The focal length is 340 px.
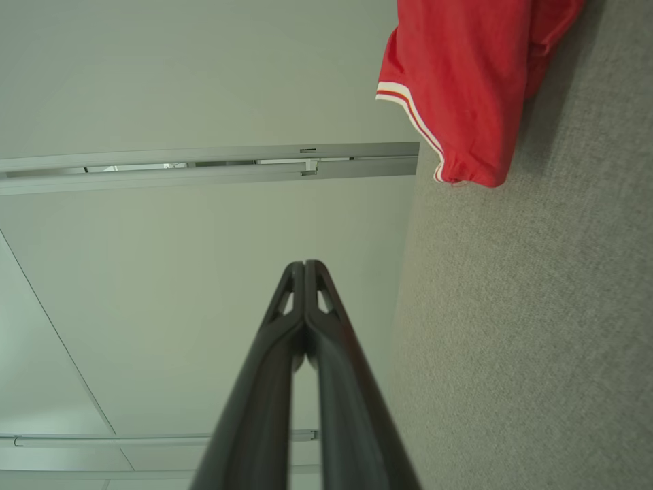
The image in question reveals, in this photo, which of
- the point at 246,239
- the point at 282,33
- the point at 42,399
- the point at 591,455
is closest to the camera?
the point at 591,455

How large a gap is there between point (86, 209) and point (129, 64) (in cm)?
24.0

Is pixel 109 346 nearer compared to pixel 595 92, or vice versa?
pixel 595 92

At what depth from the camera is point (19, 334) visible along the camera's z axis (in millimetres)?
630

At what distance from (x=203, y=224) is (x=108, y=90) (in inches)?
9.45

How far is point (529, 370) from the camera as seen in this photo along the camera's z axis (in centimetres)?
17.9

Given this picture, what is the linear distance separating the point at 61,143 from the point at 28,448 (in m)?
0.78

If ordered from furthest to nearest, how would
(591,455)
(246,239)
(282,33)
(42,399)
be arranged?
(42,399) > (246,239) > (282,33) > (591,455)

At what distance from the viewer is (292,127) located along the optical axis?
1.723ft

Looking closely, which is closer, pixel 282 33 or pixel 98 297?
pixel 282 33

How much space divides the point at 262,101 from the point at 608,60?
446mm

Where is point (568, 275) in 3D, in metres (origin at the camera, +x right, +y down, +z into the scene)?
(0.109, 0.014, 0.161)

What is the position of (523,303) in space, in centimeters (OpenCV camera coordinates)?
(9.9, 3.0, 17.9)

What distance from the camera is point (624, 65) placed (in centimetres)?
12.1

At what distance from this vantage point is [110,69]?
44.6cm

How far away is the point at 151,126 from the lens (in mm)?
486

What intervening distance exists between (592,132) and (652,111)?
0.02m

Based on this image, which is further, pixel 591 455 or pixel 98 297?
pixel 98 297

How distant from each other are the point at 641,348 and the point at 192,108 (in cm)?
53.5

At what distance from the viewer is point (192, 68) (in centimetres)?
46.4

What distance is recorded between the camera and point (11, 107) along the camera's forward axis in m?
0.44

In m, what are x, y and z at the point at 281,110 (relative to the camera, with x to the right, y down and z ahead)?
(-0.070, -0.207, 0.509)

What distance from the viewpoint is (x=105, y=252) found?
20.14 inches
